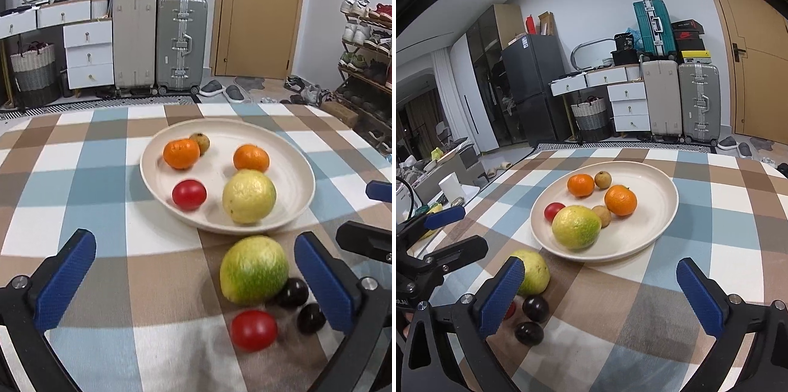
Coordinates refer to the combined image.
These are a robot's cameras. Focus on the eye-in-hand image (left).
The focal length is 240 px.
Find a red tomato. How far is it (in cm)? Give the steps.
Location: (188, 193)
Edges: (178, 183), (200, 206)
Size in pixels = √((200 - 178)² + (206 - 183)²) = 32 px
Physical size ≈ 3.3 cm
Distance from the camera = focal length × physical size / size in pixels = 240 × 3.3 / 32 = 24.8 cm
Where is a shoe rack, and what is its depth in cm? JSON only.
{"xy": [383, 47], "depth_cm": 108.9}
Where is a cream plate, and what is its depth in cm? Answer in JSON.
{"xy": [298, 160], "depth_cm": 29.8}
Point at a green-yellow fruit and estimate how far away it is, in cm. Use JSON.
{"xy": [253, 269], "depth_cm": 15.4}
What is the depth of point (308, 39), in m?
2.159
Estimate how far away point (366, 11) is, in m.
1.151
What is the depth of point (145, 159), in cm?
28.9
